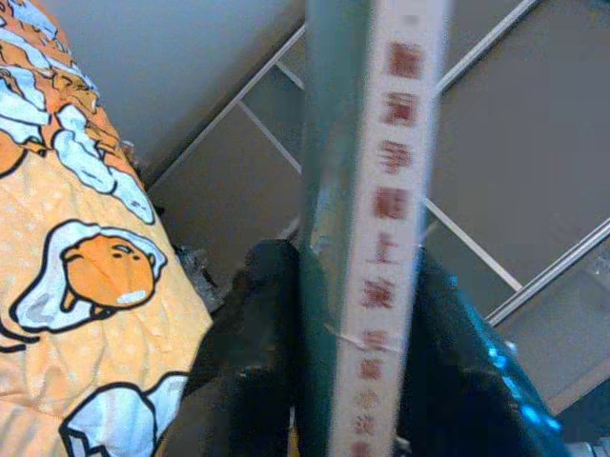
> Need depth of point (65, 409) from the camera.
13.2 inches
> Give me the depth of point (96, 259).
18.4 inches
> Next: point (55, 126) or point (163, 318), which is closer to the camera?
point (163, 318)
> From this vantage point, how far off is point (112, 426)?
14.4 inches
> Depth reading at point (50, 234)?
17.4 inches
> Let me know the depth of point (88, 80).
35.4 inches
> what's the real distance point (88, 80) to point (96, 259)
25.0 inches
